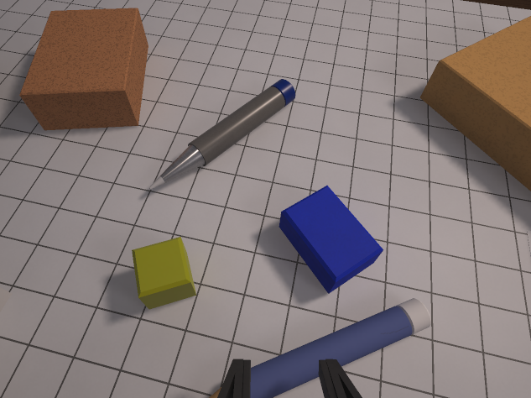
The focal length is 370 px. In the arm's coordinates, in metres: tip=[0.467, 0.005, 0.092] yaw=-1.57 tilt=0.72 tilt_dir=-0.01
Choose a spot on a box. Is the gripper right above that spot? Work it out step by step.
Box: pixel (88, 70)
Going straight down, the gripper lands at: (281, 371)
Error right in the picture ≈ -0.101 m
Error up in the picture ≈ 0.146 m
Picture right, in the arm's axes = (cos(yaw), sin(yaw)) = (cos(-1.57), sin(-1.57)) = (0.001, -1.000)
Picture up, in the arm's axes = (-sin(yaw), cos(yaw)) = (1.000, 0.001)
Move = error right × picture right + error up × picture up = -0.101 × (0.001, -1.000) + 0.146 × (1.000, 0.001) = (0.146, 0.101) m
Goal = tip + move = (0.467, 0.005) + (0.146, 0.101) = (0.613, 0.106) m
Distance to move = √(0.146² + 0.101²) = 0.178 m
Lined up (within 0.02 m)? 0.178 ≥ 0.02, so no
